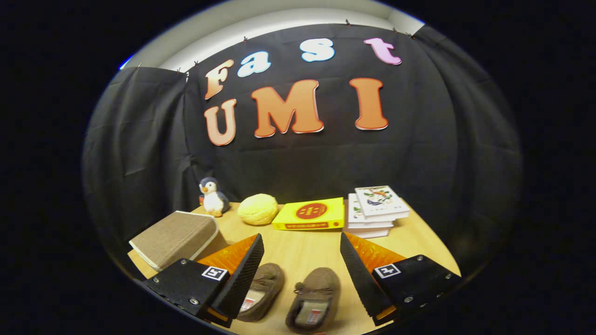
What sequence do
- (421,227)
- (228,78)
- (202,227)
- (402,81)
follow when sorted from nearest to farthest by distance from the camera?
(202,227) → (421,227) → (402,81) → (228,78)

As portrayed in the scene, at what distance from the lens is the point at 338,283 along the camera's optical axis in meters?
0.241

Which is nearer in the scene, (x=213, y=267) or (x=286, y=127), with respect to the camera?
(x=213, y=267)

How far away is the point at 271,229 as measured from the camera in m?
0.554

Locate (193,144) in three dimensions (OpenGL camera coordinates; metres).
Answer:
(-0.840, 0.263, -0.938)

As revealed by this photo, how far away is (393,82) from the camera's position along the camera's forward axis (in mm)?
552

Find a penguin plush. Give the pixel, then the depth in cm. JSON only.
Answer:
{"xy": [213, 196], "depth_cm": 65.6}

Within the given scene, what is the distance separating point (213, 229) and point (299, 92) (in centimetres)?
75.7

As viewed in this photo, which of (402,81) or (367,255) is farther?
(402,81)

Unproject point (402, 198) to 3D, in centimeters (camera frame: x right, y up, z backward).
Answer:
(56.1, -16.2, -71.8)

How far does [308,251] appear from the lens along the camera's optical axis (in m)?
0.420

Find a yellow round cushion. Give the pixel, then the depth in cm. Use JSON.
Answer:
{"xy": [257, 208], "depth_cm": 55.9}

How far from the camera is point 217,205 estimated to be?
653mm

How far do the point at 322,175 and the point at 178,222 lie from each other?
0.674 m

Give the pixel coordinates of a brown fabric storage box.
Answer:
[174, 237]

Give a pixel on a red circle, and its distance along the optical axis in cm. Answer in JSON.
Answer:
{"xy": [311, 214], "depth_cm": 55.6}

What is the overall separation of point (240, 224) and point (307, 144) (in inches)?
21.14

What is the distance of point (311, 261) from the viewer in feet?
1.210

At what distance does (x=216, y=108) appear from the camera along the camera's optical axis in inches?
32.25

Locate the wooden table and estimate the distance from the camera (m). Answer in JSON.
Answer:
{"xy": [307, 251], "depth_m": 0.419}

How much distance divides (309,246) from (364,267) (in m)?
0.414

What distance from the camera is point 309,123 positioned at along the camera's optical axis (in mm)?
708
